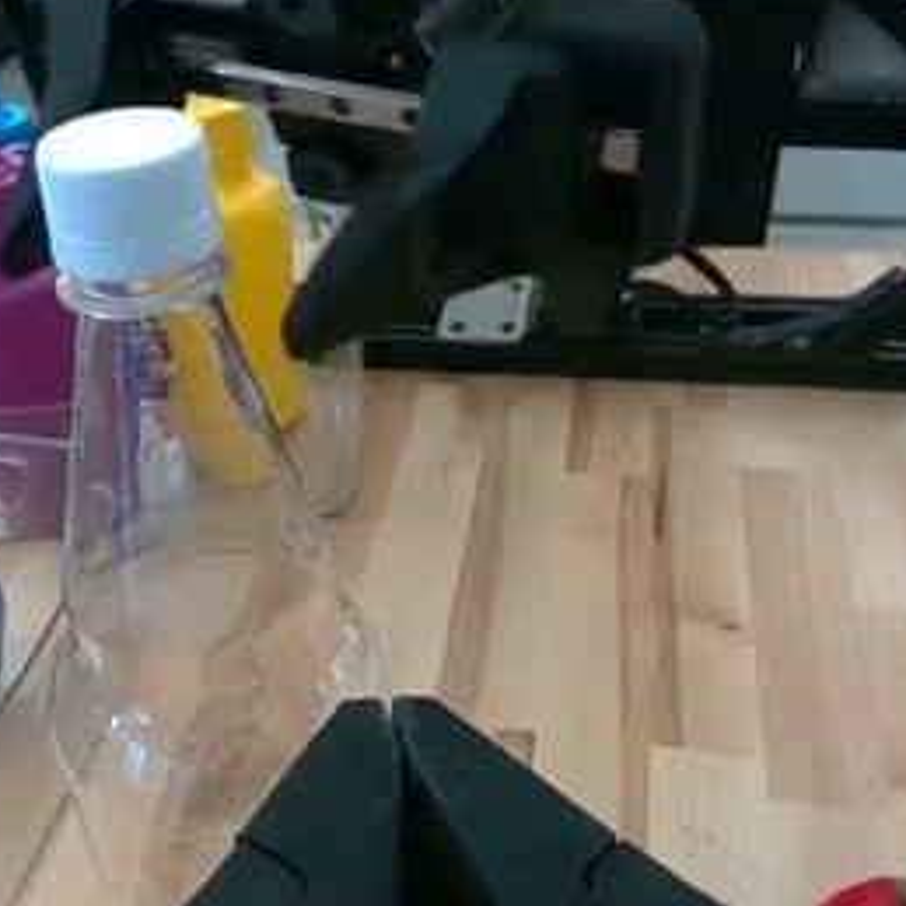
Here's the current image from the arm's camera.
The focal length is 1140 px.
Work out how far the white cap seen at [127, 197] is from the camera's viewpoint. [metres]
about 0.189 metres
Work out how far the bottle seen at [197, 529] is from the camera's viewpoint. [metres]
about 0.225 metres
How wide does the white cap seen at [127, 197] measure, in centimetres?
about 2.9 centimetres
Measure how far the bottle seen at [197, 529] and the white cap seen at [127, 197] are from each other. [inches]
about 2.6 inches
